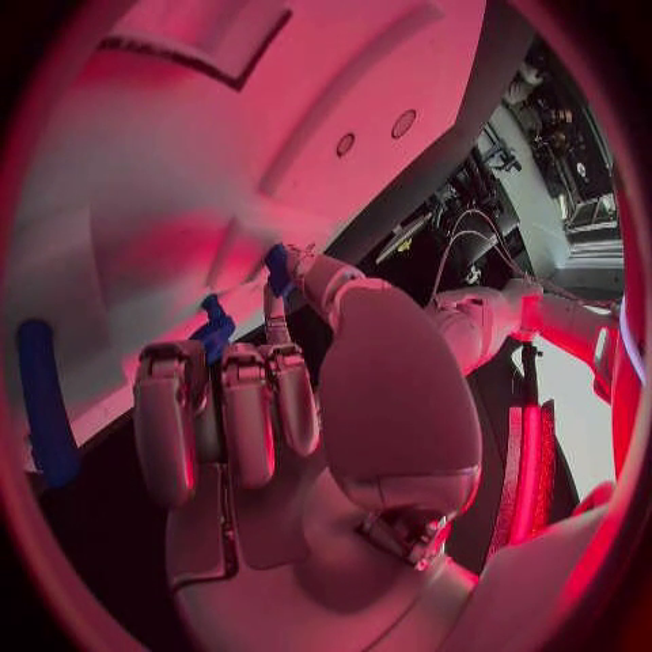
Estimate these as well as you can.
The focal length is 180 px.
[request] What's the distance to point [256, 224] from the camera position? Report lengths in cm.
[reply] The depth is 9.7 cm.
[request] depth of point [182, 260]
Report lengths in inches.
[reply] I'd say 3.0 in.
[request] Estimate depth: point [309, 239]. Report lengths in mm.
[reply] Approximately 164 mm.
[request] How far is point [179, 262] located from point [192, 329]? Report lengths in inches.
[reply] Looks like 3.3 in.
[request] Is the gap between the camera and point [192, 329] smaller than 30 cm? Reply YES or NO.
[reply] YES
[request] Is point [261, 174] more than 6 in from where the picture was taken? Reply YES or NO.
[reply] NO
